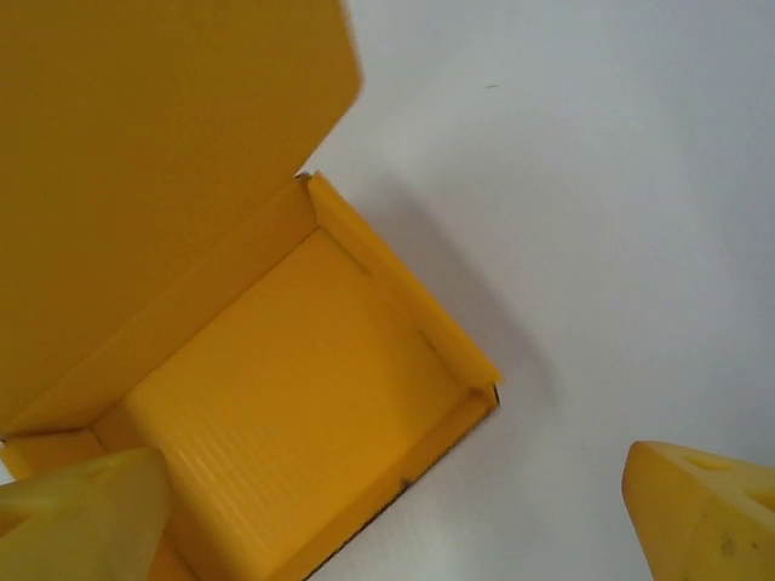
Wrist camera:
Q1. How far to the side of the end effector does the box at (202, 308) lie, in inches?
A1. 3.0 in to the left

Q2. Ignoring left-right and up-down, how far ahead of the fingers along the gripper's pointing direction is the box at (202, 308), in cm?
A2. 9.7 cm

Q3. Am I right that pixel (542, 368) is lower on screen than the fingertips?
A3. no

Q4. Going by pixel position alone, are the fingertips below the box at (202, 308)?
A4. yes

